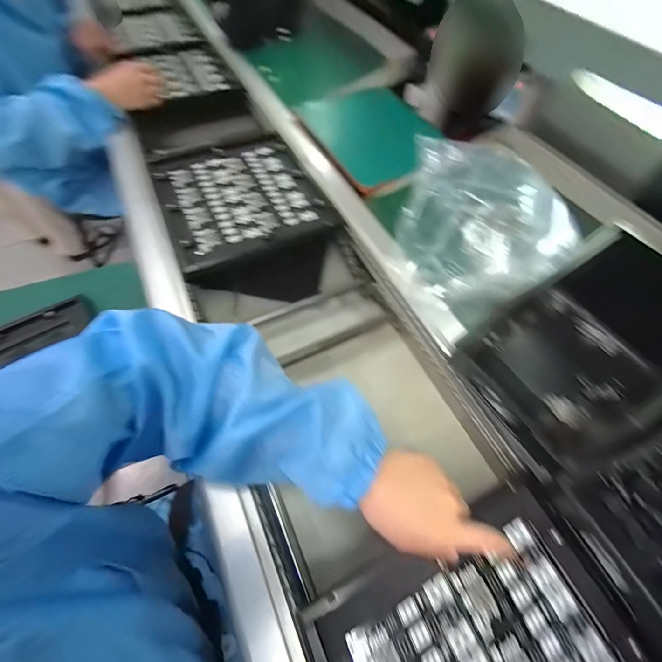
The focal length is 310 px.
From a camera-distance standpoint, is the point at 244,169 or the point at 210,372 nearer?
the point at 210,372

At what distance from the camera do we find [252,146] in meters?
0.662

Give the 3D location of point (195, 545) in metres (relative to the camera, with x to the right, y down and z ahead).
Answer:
(-0.183, 0.288, 0.415)

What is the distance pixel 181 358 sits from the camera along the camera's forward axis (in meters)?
0.259

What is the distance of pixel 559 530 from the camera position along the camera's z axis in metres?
0.313

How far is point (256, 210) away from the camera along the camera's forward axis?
0.562 m

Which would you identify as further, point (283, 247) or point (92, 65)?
point (92, 65)

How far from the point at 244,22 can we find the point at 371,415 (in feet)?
4.050

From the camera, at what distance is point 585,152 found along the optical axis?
67.1cm

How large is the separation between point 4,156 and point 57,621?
0.858m

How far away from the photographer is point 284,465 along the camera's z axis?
0.851 ft

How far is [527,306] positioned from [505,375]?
0.360 feet

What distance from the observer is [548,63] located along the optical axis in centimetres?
64.8

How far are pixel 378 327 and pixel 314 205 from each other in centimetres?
25.6

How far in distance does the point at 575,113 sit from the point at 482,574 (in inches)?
33.33

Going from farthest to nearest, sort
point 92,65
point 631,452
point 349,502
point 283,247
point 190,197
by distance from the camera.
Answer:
point 92,65
point 190,197
point 283,247
point 631,452
point 349,502

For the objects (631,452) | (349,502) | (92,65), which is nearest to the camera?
(349,502)

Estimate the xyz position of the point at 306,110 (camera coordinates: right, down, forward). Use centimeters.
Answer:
(-5.7, -52.2, 72.9)

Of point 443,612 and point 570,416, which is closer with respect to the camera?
point 443,612

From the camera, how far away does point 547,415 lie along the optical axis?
376 mm

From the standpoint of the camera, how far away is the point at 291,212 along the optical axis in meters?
0.562

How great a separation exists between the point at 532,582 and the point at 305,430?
0.279 m

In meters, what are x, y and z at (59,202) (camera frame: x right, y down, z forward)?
(-0.827, -0.391, 0.939)
